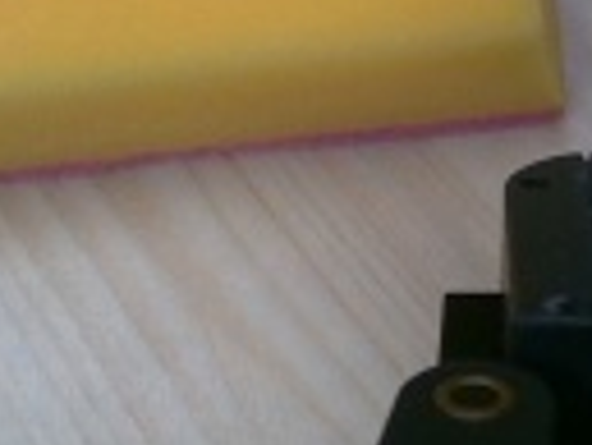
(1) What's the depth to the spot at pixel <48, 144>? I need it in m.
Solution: Around 0.139m.
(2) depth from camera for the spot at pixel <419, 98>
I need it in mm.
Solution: Roughly 125mm from the viewpoint.
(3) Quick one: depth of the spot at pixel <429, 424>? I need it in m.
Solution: 0.069m, roughly.
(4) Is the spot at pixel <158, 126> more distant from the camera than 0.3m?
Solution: No
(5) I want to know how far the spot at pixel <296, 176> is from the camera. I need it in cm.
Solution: 14.4cm, roughly.
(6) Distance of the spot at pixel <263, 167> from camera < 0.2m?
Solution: Yes
